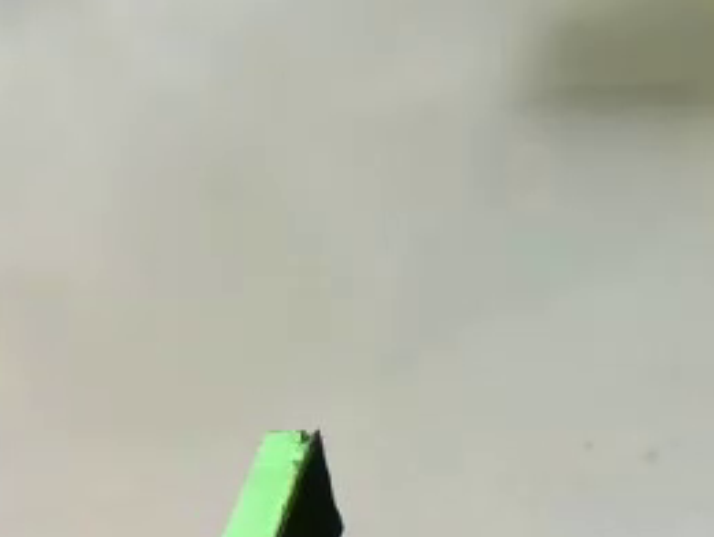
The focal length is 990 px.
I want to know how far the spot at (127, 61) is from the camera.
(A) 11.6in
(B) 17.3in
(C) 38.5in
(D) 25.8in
D
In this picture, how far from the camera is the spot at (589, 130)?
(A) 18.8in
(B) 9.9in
A
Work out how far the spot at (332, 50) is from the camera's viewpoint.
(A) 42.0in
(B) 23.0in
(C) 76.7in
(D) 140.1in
B
